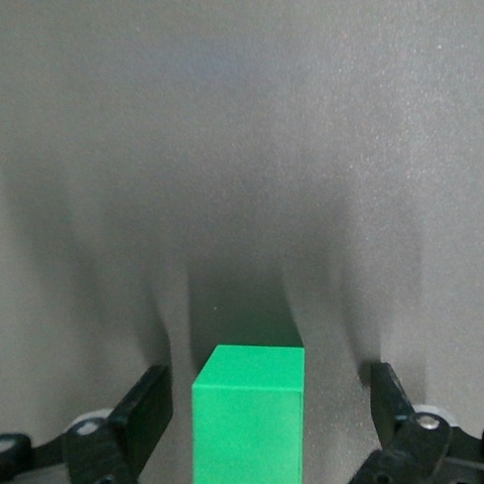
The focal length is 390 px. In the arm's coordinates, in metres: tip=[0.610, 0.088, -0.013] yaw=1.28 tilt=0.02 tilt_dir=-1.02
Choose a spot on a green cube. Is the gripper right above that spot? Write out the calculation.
Green cube: pixel (249, 387)
Where the gripper would land: (272, 394)
Error right in the picture ≈ -0.003 m
Error up in the picture ≈ 0.024 m
Picture right, in the arm's axes = (cos(yaw), sin(yaw)) = (cos(1.28), sin(1.28)) = (0.287, 0.958)
Picture up, in the arm's axes = (-sin(yaw), cos(yaw)) = (-0.958, 0.287)
Move = error right × picture right + error up × picture up = -0.003 × (0.287, 0.958) + 0.024 × (-0.958, 0.287) = (-0.024, 0.004) m
Goal = tip + move = (0.610, 0.088) + (-0.024, 0.004) = (0.586, 0.092) m
Distance to move = √((-0.024)² + 0.004²) = 0.024 m
Lined up (within 0.02 m)? 0.024 ≥ 0.02, so no
